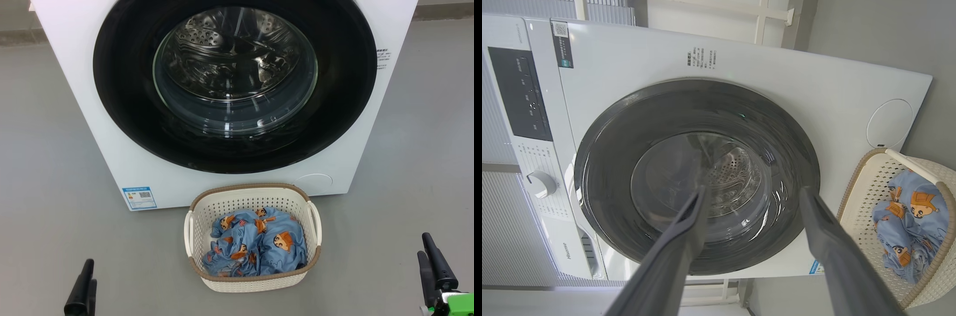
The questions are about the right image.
true length of the control panel located at (521, 96) ... 155 millimetres
